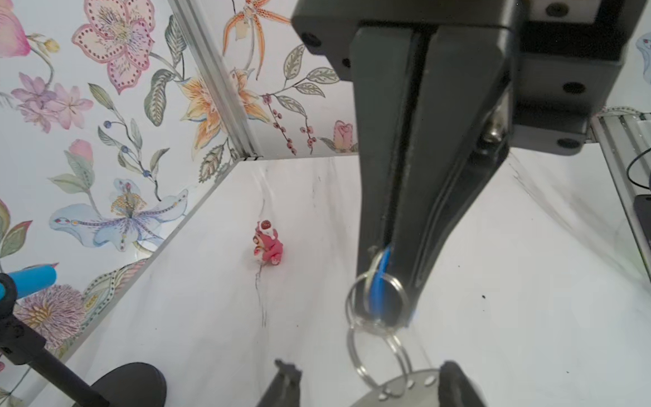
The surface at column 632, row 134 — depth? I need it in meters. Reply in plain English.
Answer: The surface at column 632, row 134 has a depth from the camera of 0.537 meters.
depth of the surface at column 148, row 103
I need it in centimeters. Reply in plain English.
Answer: Relative to the camera, the surface at column 148, row 103 sits at a depth of 72.7 centimeters.
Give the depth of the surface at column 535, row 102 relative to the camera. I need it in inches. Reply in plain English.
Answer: The camera is separated from the surface at column 535, row 102 by 4.8 inches.
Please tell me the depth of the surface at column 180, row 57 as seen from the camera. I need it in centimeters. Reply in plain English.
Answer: The depth of the surface at column 180, row 57 is 77.4 centimeters.
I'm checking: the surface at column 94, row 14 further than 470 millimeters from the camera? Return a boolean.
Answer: True
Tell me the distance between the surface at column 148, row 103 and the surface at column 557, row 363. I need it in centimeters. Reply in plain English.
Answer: The surface at column 148, row 103 and the surface at column 557, row 363 sit about 73.7 centimeters from each other.
